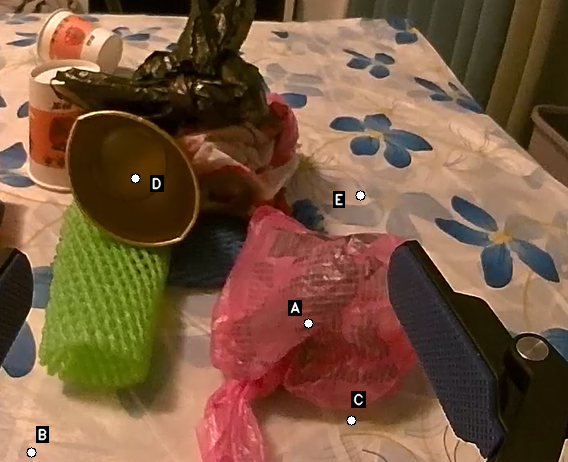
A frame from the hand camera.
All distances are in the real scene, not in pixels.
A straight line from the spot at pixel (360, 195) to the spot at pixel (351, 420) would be 19.7 centimetres long.
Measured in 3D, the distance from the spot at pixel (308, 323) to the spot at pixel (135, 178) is 12.9 centimetres.
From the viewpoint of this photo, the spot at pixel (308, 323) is 19.6 centimetres away.
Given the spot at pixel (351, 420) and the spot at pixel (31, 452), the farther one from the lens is the spot at pixel (351, 420).
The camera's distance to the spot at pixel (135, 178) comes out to 25.6 centimetres.
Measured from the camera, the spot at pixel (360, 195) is 37.7 centimetres away.
